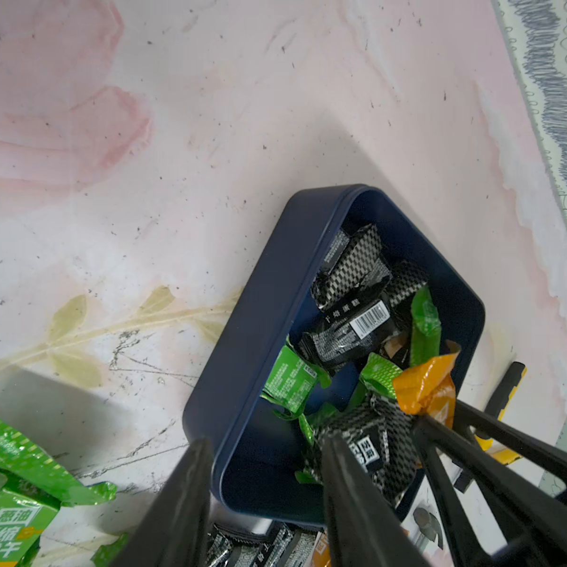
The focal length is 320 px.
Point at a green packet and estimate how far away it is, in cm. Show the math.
Location: (294, 376)
Opposite edges: (276, 404), (308, 363)
Size in the image = √((308 - 276)² + (404 - 363)²) = 52 px
Actual size ≈ 3.4 cm
Depth = focal length · actual size / size in the image = 320 · 3.4 / 52 = 20.9 cm
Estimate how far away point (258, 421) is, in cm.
23.7
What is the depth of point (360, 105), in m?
0.24
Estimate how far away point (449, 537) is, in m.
0.16
